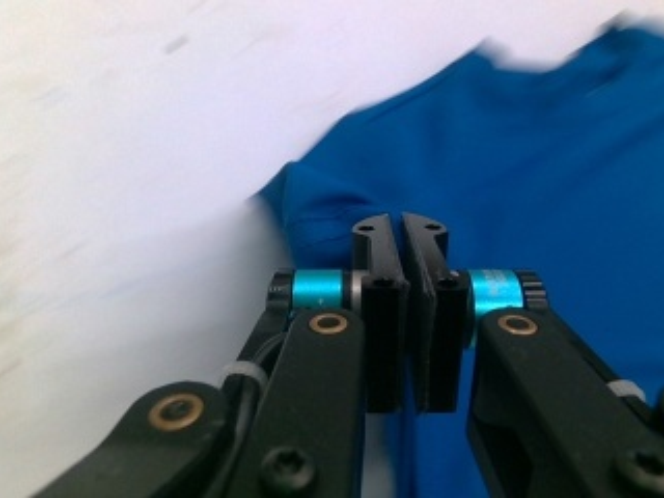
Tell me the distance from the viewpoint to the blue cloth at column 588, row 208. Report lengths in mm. 198 millimeters or so.
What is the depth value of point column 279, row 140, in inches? It's 7.5 inches away.
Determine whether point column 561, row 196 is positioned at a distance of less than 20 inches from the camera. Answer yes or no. Yes.
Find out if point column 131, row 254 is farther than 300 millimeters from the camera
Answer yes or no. No.
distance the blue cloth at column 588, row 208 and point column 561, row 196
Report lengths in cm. Around 1.4 centimeters.
